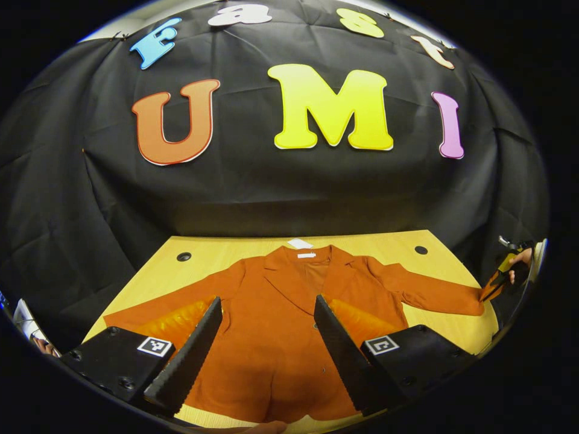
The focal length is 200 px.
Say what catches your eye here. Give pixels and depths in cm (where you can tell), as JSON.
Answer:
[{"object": "sleeve", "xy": [429, 292]}, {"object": "white tag", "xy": [300, 243], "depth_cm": 64.7}, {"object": "orange jacket", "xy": [272, 337], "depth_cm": 31.3}, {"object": "yellow wooden table", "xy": [224, 247], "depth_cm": 64.2}]

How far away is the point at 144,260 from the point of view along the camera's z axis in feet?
2.156

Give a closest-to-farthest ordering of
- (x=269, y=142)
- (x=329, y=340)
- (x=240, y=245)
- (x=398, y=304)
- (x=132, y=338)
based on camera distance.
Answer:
(x=132, y=338) → (x=329, y=340) → (x=398, y=304) → (x=269, y=142) → (x=240, y=245)

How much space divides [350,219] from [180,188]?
56.3cm

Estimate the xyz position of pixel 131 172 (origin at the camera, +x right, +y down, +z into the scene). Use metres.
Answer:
(-0.533, -0.182, 0.477)

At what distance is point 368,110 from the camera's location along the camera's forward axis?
441mm

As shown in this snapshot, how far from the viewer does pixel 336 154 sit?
504 mm

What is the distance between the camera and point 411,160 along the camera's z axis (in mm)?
508

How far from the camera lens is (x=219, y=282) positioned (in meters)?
0.472

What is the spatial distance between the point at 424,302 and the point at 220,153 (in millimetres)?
713

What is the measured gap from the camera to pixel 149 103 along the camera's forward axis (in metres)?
0.396

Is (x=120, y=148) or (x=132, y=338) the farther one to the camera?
(x=120, y=148)

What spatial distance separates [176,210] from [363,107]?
707 millimetres

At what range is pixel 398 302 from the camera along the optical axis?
36.5 cm

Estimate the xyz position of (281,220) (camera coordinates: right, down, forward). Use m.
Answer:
(-0.024, 0.012, 0.624)

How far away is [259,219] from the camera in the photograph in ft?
2.033

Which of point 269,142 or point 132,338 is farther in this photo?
point 269,142

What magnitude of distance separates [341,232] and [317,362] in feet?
1.597
